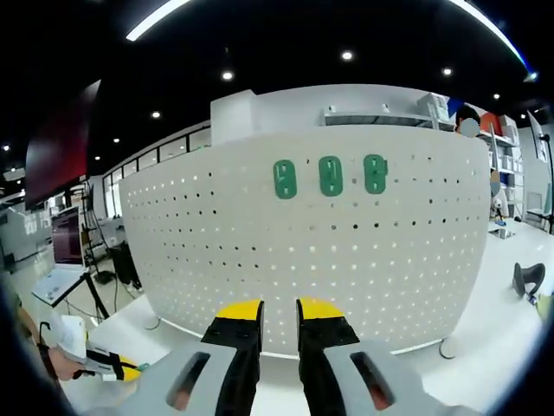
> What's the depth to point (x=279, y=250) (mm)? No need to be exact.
About 228 mm
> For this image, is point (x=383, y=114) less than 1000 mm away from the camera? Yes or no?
No
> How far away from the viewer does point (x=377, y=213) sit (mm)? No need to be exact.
About 189 mm
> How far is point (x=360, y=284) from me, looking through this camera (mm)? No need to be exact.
About 210 mm
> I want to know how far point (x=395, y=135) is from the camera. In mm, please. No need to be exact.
About 166 mm
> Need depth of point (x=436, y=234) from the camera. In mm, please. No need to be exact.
About 172 mm
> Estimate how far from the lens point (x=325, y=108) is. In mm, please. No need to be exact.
About 1812 mm
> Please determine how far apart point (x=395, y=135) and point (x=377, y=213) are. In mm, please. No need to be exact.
About 95 mm
